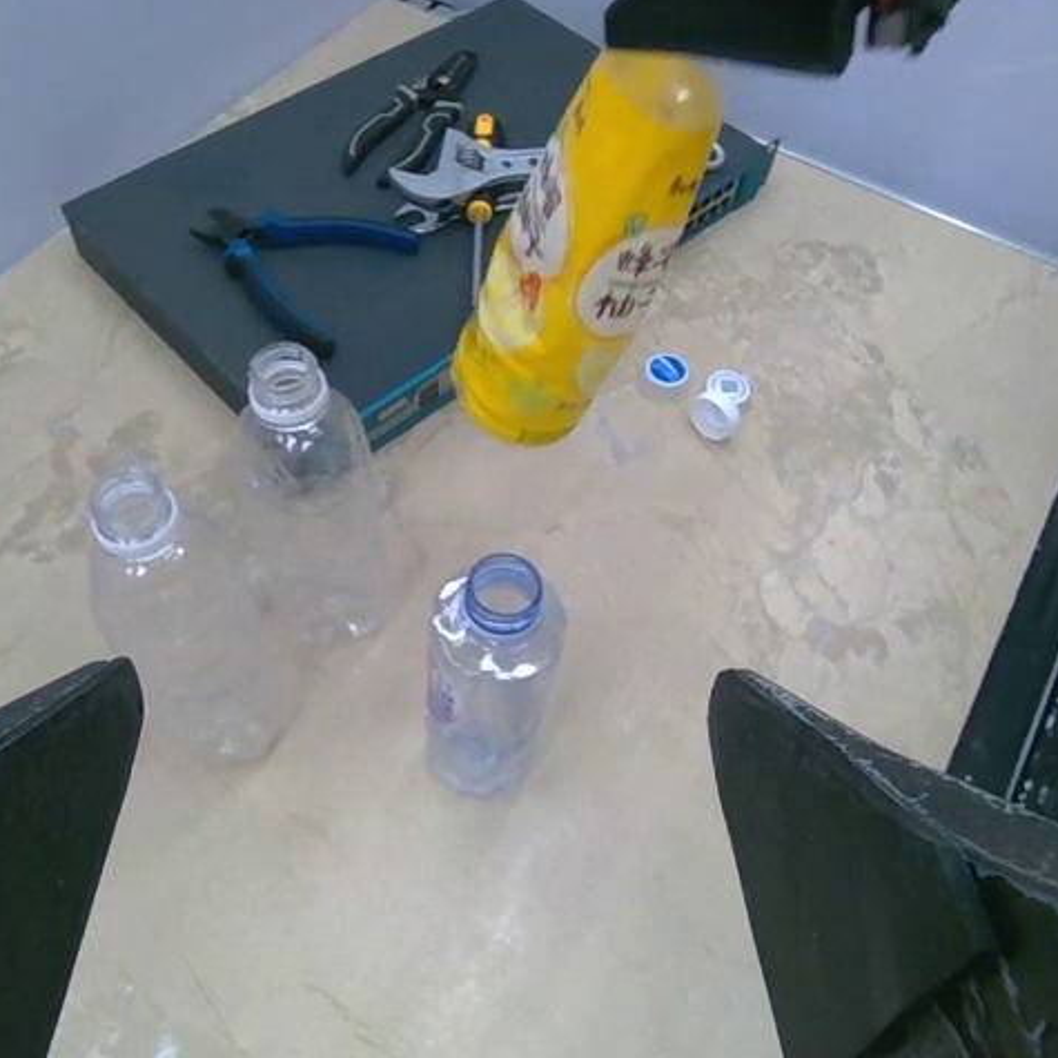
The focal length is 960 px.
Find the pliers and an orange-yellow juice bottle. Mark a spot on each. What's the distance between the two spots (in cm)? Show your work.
Pliers: at (277, 232), depth ≈ 64.5 cm
Orange-yellow juice bottle: at (591, 234), depth ≈ 35.6 cm
Gap across the image ≈ 19.6 cm
Depth gap = 64.5 - 35.6 = 28.9 cm
Total distance = √(gap across the image² + depth gap²) = √(19.6² + 28.9²) = 34.9 cm
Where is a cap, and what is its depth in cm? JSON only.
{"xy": [716, 410], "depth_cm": 62.9}
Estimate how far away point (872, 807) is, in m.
0.092
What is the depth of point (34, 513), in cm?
58.6
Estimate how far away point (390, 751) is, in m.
0.512
